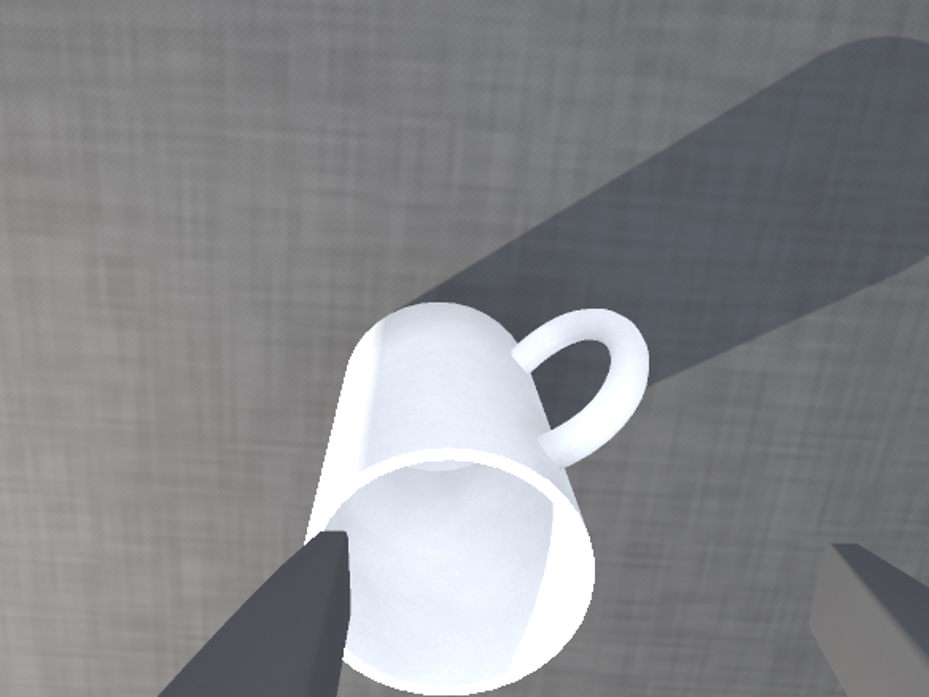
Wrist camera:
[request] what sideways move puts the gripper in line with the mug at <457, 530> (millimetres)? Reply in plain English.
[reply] To line the gripper up with the mug at <457, 530>, it needs to move 17 millimetres to the left.
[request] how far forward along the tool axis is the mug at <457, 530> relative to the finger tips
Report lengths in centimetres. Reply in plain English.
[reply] The forward offset of the mug at <457, 530> from the gripper's fingertips along the approach axis is 11.4 centimetres.
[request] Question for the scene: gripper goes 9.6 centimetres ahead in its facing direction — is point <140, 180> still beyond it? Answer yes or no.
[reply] yes
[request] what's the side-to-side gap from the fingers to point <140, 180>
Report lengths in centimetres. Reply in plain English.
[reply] Laterally, point <140, 180> lies away from the gripper tips by 12.9 centimetres to the left.
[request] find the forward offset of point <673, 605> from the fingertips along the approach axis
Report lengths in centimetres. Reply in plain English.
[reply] Along the tool axis, point <673, 605> sits beyond the tool tip by 15.9 centimetres.
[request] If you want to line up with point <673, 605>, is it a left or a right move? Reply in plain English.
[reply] With respect to the fingers, point <673, 605> is located on the right.
